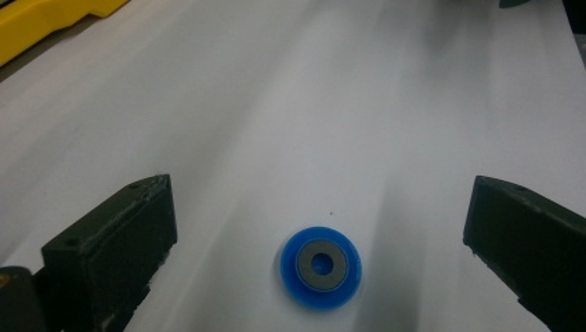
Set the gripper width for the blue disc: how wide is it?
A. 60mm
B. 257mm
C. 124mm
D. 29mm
D
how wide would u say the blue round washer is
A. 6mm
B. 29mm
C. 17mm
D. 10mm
B
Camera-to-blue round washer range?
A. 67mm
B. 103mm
B
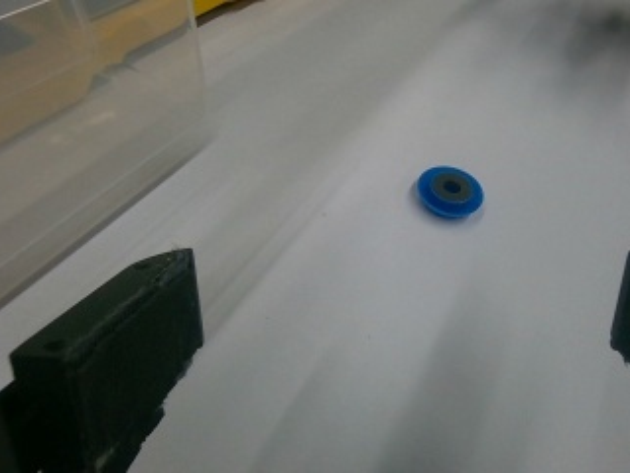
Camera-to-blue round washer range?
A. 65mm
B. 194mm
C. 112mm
B
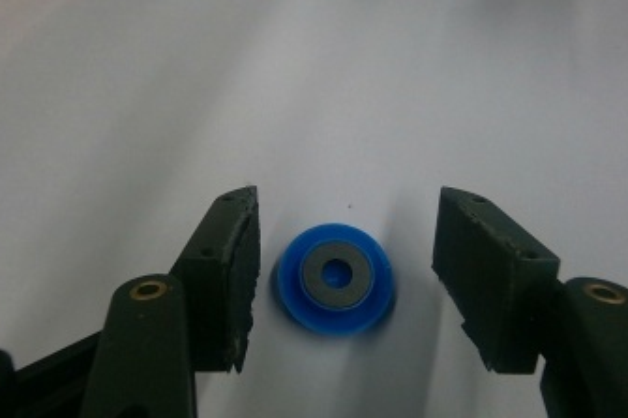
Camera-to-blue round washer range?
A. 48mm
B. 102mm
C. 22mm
B
